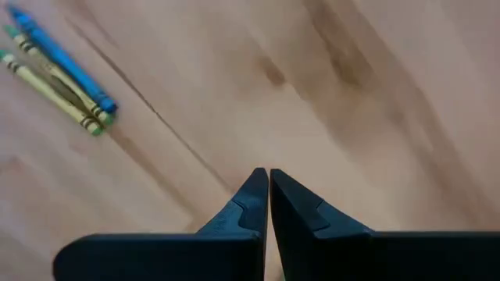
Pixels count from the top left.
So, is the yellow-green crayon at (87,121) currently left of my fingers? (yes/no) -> yes
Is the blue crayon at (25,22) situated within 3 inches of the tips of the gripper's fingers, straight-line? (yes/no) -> no
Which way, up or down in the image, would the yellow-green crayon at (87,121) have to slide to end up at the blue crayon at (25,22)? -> up
